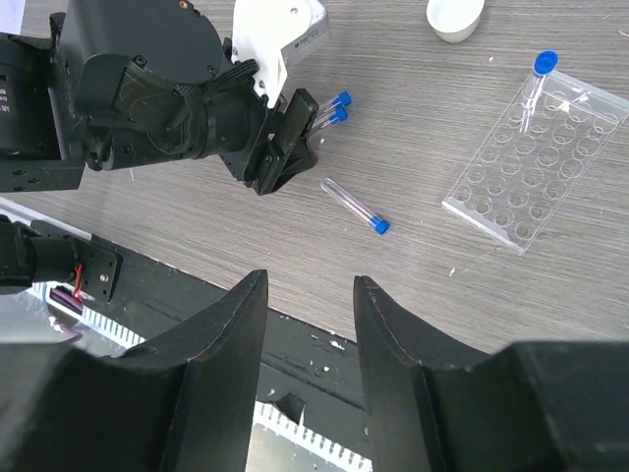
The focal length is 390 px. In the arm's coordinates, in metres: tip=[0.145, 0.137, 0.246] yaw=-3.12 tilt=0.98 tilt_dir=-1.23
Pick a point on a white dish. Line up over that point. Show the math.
White dish: pixel (453, 19)
Going straight down, the gripper lands at: (417, 262)
Error right in the image ≈ 0.036 m
Error up in the image ≈ 0.212 m
Image right, in the arm's axes = (cos(yaw), sin(yaw)) = (cos(-3.12), sin(-3.12)) = (-1.000, -0.022)
Image up, in the arm's axes = (-sin(yaw), cos(yaw)) = (0.022, -1.000)
Move = error right · image right + error up · image up = 0.036 · (-1.000, -0.022) + 0.212 · (0.022, -1.000) = (-0.031, -0.213) m
Target = tip + move = (0.145, 0.137) + (-0.031, -0.213) = (0.114, -0.076) m
Distance to move = √((-0.031)² + (-0.213)²) = 0.215 m
Lined up before moving (within 0.02 m)? 0.215 ≥ 0.02, so no
